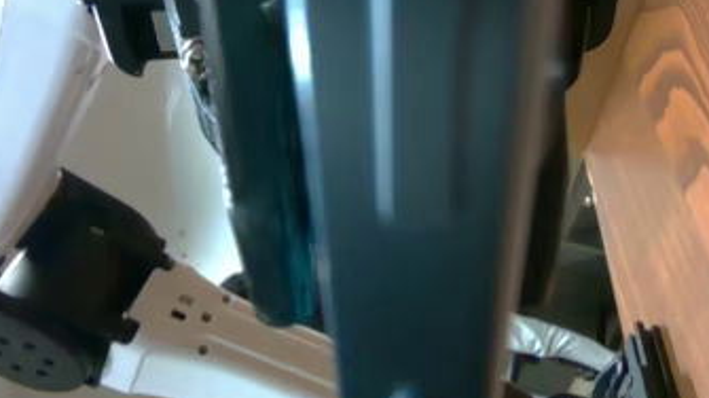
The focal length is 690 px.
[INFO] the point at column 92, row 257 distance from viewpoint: 363mm
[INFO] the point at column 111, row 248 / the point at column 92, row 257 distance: 10mm
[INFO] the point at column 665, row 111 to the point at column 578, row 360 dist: 1710mm
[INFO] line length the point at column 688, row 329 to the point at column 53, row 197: 407mm
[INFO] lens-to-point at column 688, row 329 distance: 460mm
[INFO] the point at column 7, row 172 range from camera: 310mm
